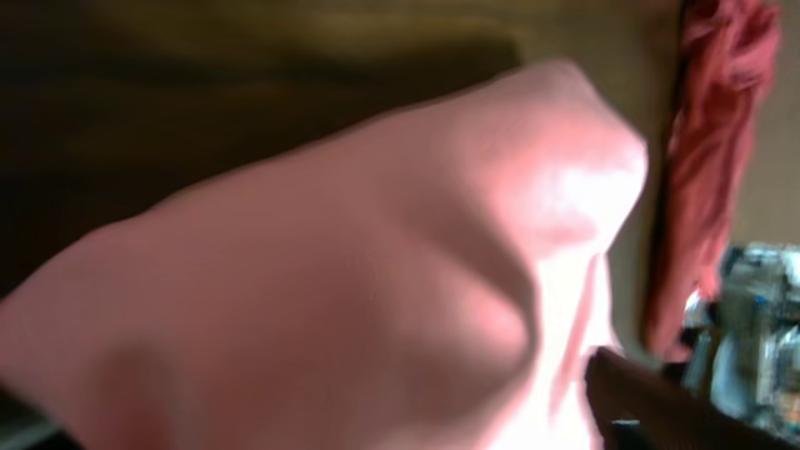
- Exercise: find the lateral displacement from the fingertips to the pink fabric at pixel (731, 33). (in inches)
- right: 10.9 inches
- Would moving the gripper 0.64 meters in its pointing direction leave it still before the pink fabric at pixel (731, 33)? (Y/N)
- N
